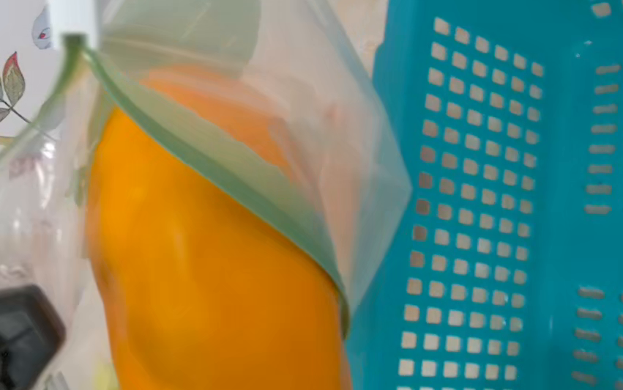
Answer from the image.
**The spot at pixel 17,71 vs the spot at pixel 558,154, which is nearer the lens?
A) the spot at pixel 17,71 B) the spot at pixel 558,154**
B

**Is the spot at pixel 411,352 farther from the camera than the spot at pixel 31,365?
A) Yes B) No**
A

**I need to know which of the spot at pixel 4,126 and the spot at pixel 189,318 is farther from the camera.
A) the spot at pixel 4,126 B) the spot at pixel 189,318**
A

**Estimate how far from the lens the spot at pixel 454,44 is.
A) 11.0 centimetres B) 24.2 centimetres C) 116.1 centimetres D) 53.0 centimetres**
B

